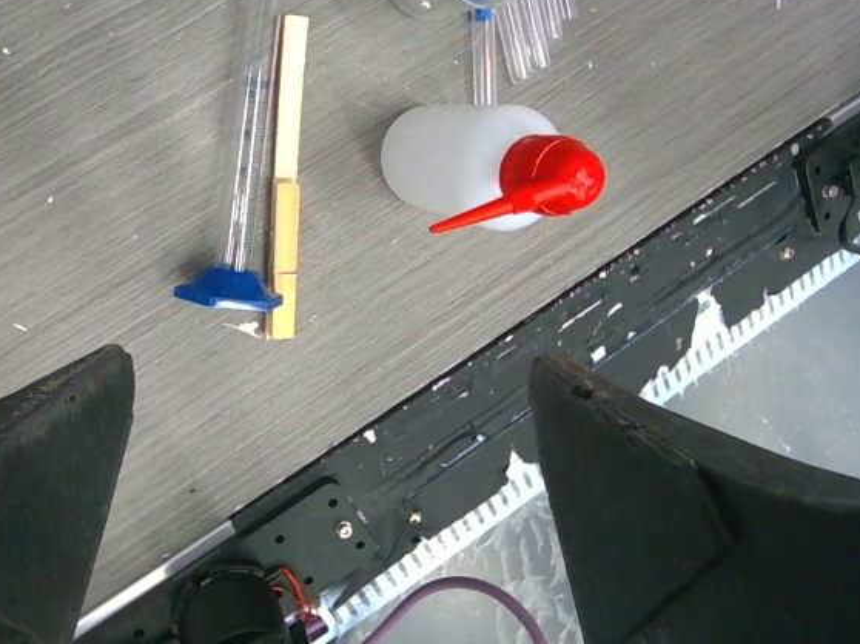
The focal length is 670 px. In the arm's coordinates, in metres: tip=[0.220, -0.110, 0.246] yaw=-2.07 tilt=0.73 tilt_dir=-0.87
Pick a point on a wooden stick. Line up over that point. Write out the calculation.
Wooden stick: pixel (279, 328)
Going straight down, the gripper lands at: (203, 229)
Error right in the picture ≈ 0.038 m
Error up in the picture ≈ -0.055 m
Picture right, in the arm's axes = (cos(yaw), sin(yaw)) = (cos(-2.07), sin(-2.07)) = (-0.479, -0.878)
Picture up, in the arm's axes = (-sin(yaw), cos(yaw)) = (0.878, -0.479)
Move = error right * picture right + error up * picture up = 0.038 * (-0.479, -0.878) + (-0.055) * (0.878, -0.479) = (-0.066, -0.007) m
New position = tip + move = (0.220, -0.110) + (-0.066, -0.007) = (0.154, -0.117) m
Length of the move = sqrt((-0.066)^2 + (-0.007)^2) = 0.066 m
Already lined up (within 0.02 m)? 0.066 >= 0.02, so no
